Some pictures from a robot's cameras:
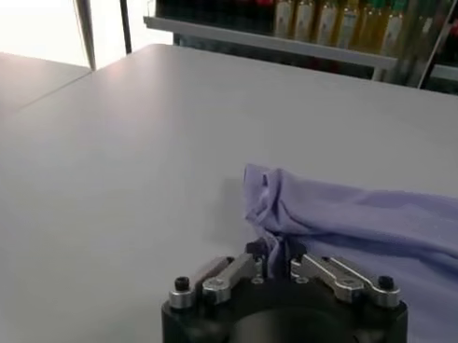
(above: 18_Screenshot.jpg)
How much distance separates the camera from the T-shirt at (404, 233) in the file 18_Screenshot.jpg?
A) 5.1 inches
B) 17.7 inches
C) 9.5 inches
C

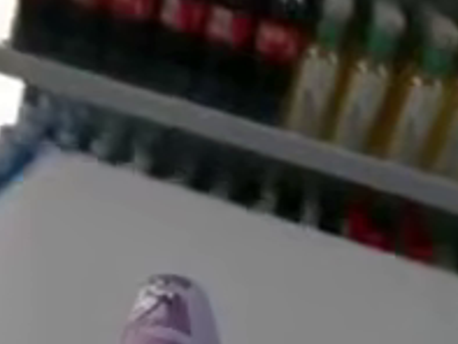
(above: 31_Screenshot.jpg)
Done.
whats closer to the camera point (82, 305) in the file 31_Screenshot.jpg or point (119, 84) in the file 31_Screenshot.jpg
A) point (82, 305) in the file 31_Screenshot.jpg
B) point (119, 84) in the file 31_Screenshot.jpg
A

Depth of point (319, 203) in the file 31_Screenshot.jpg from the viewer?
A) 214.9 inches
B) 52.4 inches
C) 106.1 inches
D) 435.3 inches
B

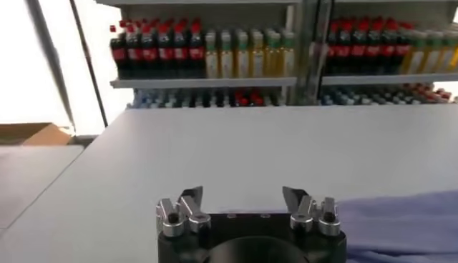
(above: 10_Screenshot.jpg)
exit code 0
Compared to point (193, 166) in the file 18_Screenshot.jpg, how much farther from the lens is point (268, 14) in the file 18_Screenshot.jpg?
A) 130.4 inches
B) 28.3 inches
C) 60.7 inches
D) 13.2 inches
B

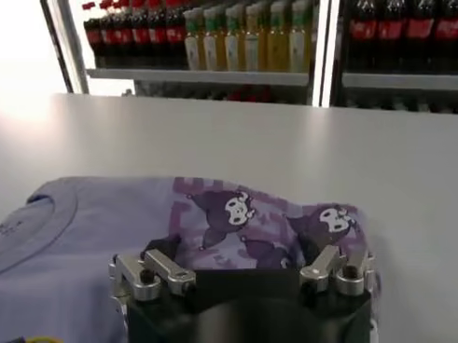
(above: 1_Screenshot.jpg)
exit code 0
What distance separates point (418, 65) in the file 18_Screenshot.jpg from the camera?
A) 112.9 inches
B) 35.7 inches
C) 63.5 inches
B

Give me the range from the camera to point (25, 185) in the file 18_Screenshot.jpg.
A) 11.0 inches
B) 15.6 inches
A

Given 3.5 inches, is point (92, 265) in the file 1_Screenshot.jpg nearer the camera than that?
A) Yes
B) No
B

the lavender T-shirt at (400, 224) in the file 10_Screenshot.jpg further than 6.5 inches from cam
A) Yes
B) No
A

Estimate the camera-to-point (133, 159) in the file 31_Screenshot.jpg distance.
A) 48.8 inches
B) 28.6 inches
A

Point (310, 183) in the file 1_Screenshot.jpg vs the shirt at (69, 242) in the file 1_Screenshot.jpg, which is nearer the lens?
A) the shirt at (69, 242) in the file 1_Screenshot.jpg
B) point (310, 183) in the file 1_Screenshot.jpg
A

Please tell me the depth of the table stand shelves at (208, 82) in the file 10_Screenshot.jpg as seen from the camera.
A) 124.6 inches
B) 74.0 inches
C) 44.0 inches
C

